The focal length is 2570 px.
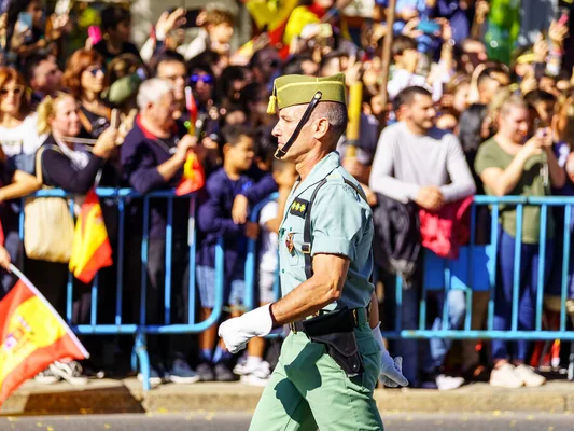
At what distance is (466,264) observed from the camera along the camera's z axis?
17.1 meters

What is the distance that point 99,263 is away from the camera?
16048 millimetres

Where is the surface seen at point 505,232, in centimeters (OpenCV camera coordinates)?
(145, 11, 1708)

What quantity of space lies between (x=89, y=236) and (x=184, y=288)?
109 centimetres

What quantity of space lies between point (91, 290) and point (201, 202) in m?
0.91

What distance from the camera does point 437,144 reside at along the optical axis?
1684cm

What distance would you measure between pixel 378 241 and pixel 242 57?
737 centimetres

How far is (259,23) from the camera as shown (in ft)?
89.0

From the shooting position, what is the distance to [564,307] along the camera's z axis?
17.2 m

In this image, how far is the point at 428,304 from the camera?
57.3 feet

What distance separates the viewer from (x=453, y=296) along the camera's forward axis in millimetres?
16952

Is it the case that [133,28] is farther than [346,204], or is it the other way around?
[133,28]

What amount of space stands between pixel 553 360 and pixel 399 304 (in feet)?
5.77

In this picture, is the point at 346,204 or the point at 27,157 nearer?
the point at 346,204

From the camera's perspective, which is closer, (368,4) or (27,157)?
(27,157)

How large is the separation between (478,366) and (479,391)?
90 centimetres

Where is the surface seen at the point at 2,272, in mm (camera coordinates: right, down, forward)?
(-1765, 351, 15939)

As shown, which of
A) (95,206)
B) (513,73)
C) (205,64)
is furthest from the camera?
(513,73)

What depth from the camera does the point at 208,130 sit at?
17.9 m

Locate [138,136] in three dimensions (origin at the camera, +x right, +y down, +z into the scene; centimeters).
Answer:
(-96, -51, 1656)

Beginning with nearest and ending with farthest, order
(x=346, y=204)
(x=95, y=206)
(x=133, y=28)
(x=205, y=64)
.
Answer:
(x=346, y=204)
(x=95, y=206)
(x=205, y=64)
(x=133, y=28)

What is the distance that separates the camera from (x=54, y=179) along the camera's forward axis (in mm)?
15892

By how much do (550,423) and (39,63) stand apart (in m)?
5.03
